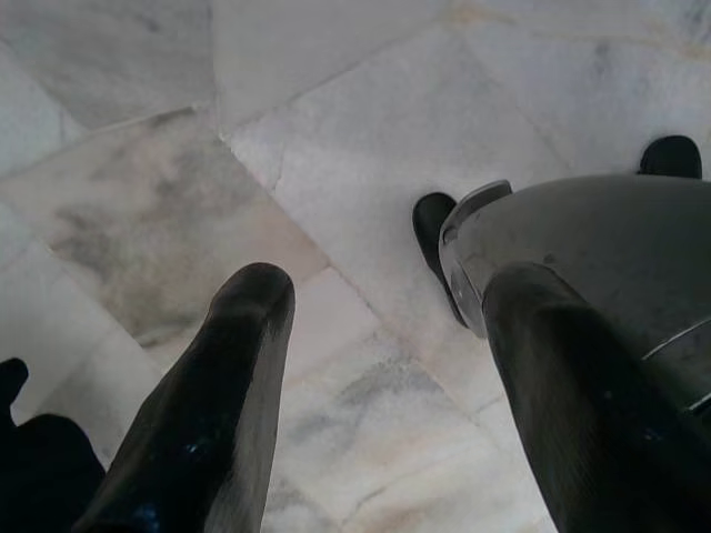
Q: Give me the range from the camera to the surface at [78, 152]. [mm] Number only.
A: 613
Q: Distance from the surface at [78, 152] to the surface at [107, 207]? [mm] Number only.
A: 84
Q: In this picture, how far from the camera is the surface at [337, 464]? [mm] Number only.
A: 666
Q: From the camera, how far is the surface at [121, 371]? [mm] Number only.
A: 666
